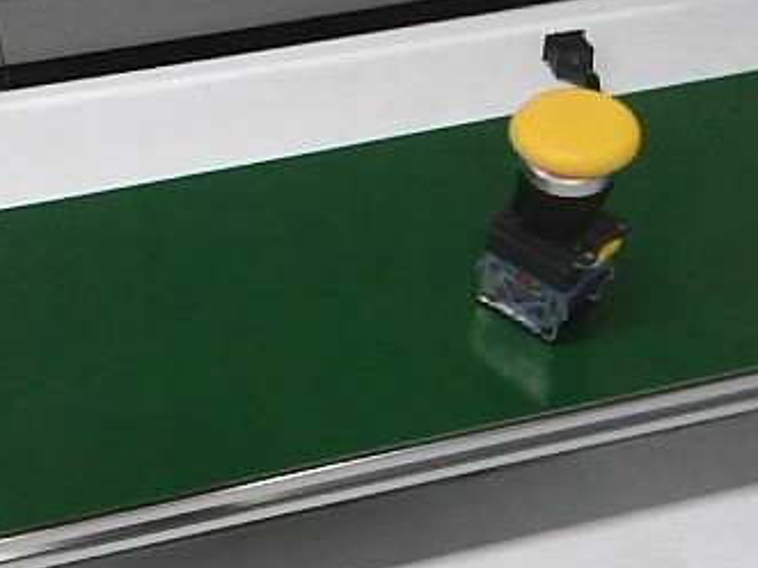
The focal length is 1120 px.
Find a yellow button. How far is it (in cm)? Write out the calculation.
Location: (575, 133)
Endpoints: (511, 132), (640, 132)
Apparent size = 640 - 511 = 129 px
Real size ≈ 3.6 cm
Distance from the camera = focal length × real size / apparent size = 1120 × 3.6 / 129 = 31.3 cm
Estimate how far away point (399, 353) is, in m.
0.38
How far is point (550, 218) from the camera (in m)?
0.34
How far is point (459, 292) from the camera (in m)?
0.39
